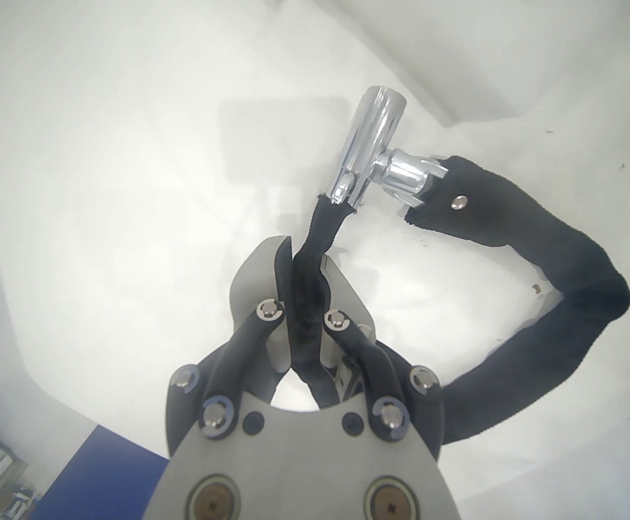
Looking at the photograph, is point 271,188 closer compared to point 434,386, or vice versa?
point 434,386

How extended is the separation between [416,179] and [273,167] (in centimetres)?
7.4

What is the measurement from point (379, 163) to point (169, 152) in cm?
11.7

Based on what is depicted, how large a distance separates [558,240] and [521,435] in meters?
0.21

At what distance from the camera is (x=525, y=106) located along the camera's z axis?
0.217ft

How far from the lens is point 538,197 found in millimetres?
114

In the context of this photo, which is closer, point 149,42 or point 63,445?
point 149,42

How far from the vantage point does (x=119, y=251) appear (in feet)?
0.56

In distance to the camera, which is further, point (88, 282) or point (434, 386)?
point (88, 282)

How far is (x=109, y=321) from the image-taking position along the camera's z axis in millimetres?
210

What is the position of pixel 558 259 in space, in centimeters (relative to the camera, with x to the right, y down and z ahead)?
(13.2, 0.0, 11.3)

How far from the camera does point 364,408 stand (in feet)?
0.21

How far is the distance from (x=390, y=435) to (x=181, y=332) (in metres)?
0.20

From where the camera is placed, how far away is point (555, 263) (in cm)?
11.6

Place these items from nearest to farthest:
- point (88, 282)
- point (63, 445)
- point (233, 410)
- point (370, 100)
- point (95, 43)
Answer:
point (233, 410)
point (370, 100)
point (95, 43)
point (88, 282)
point (63, 445)

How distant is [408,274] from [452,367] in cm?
8.9

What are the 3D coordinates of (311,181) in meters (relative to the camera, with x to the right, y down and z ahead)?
(0.003, -0.044, 0.130)

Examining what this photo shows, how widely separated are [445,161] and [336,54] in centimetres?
6.9

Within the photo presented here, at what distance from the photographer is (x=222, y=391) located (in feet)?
0.21

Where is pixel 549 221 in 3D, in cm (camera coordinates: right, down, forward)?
(12.1, -1.9, 10.8)

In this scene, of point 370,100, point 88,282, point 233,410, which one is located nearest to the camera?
point 233,410

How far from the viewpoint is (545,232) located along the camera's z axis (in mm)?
110

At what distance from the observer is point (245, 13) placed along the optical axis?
0.10 m
